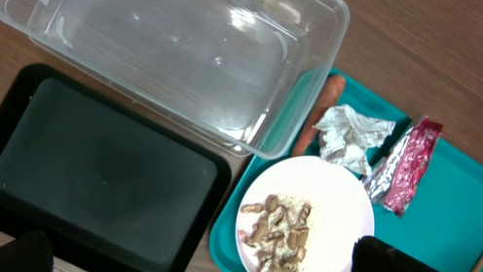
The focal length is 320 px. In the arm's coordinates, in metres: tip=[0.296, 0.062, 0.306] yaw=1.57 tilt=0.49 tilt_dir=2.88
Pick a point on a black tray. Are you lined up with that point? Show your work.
Black tray: pixel (94, 184)
Going straight down, the gripper lands at: (167, 166)
Error right in the picture ≈ -0.088 m
Error up in the picture ≈ -0.023 m
Picture right, in the arm's axes = (cos(yaw), sin(yaw)) = (cos(1.57), sin(1.57)) = (0.001, 1.000)
Picture up, in the arm's axes = (-sin(yaw), cos(yaw)) = (-1.000, 0.001)
Move = error right × picture right + error up × picture up = -0.088 × (0.001, 1.000) + (-0.023) × (-1.000, 0.001) = (0.023, -0.088) m
New position = tip + move = (0.296, 0.062) + (0.023, -0.088) = (0.319, -0.026) m
Distance to move = √(0.023² + (-0.088)²) = 0.091 m
Lined up (within 0.02 m)? 0.091 ≥ 0.02, so no
